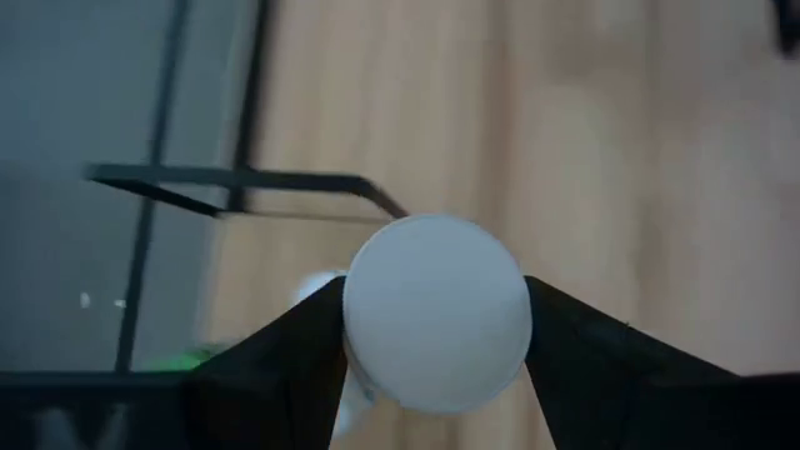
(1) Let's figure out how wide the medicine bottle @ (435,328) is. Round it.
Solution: 0.04 metres
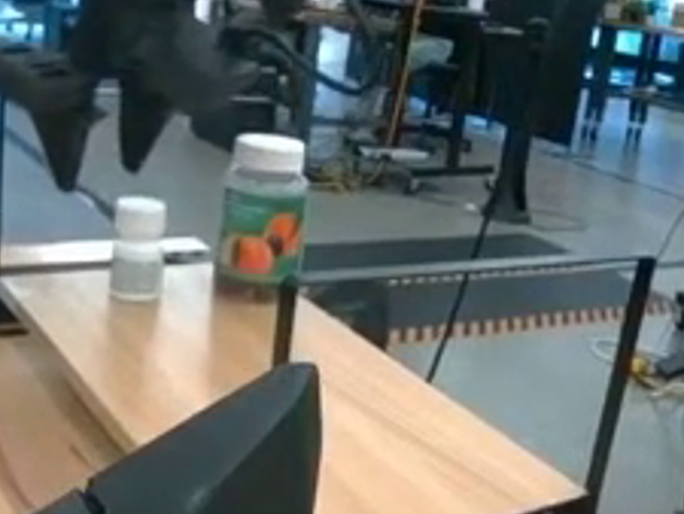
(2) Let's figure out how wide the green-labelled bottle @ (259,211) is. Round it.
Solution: 0.06 metres
